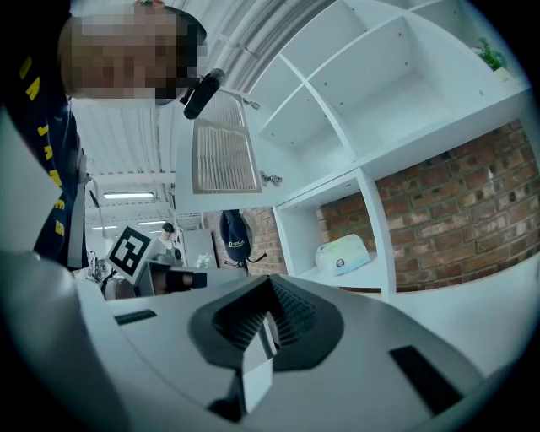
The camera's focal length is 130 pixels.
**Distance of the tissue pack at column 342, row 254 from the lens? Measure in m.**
0.317 m

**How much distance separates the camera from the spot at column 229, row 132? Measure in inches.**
16.4 in

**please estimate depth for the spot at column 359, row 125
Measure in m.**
0.376 m

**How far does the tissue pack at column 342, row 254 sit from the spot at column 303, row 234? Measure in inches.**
6.9 in

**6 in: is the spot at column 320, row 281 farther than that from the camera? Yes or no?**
yes

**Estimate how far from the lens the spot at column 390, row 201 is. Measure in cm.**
38.8 cm

